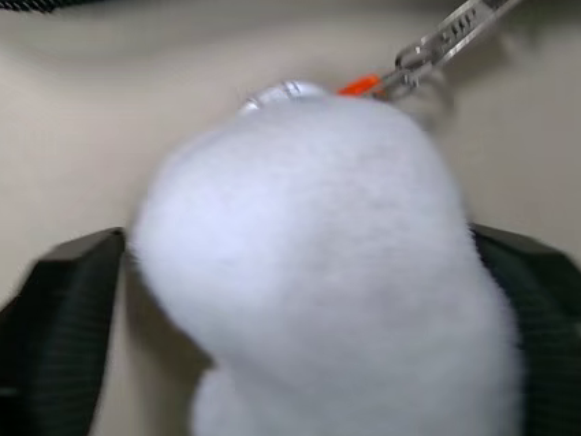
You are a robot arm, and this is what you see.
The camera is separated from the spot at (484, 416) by 7.7 cm.
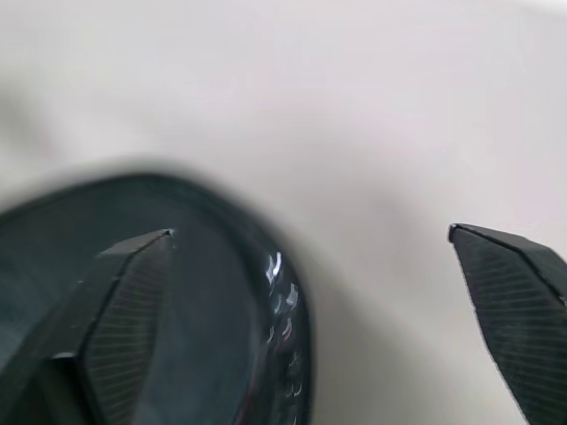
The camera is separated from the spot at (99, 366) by 6.3 cm.
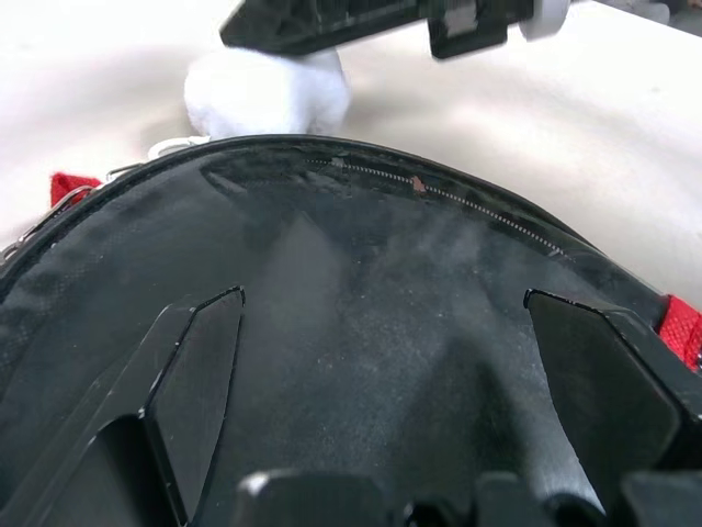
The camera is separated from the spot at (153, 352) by 6.8 cm.
